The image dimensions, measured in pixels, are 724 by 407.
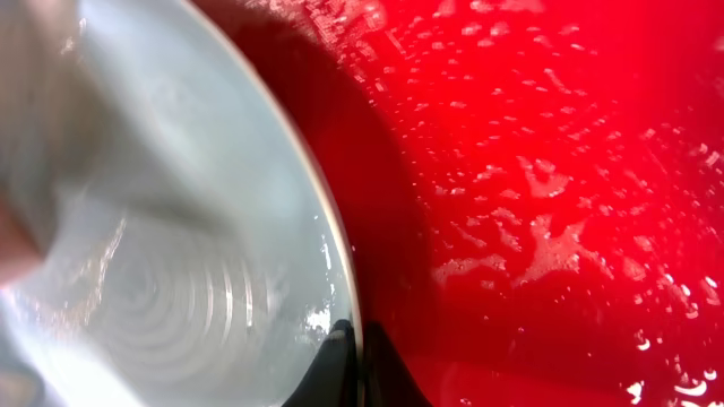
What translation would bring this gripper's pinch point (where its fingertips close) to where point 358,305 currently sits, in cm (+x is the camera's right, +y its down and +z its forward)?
(0.0, -0.8, 0.0)

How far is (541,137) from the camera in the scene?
7.8 cm

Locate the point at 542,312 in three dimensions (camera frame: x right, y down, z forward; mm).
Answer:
(44, 26, 87)

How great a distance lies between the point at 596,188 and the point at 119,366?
150 millimetres

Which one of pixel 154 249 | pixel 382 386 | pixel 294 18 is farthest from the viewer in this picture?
pixel 154 249

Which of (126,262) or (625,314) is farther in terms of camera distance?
(126,262)

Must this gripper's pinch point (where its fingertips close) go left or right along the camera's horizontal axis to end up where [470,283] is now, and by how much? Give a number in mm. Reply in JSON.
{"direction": "right", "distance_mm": 28}

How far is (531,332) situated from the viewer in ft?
0.29

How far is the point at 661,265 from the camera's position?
76 mm

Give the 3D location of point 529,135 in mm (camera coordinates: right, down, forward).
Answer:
(37, -14, 79)

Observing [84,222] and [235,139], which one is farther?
[84,222]

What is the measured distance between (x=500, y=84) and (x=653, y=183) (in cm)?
3.7

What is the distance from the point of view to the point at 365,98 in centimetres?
8.8

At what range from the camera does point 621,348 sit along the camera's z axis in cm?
8.3

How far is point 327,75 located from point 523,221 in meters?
0.06

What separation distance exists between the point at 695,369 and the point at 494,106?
71 mm

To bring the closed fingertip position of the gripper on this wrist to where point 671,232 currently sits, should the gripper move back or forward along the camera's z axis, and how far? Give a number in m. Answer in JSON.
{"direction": "back", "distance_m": 0.020}

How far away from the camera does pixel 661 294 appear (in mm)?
78

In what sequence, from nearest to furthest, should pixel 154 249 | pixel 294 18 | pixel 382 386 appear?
pixel 382 386 → pixel 294 18 → pixel 154 249

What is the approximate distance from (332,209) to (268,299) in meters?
0.03

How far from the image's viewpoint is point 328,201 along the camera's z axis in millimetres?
92

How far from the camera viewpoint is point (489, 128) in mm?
81

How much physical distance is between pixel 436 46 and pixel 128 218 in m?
0.10

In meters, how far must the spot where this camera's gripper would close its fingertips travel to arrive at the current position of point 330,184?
0.04

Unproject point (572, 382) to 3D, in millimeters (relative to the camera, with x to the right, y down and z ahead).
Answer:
(52, 44, 88)

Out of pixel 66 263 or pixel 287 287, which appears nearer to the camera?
pixel 287 287

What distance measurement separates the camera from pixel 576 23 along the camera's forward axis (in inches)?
2.81
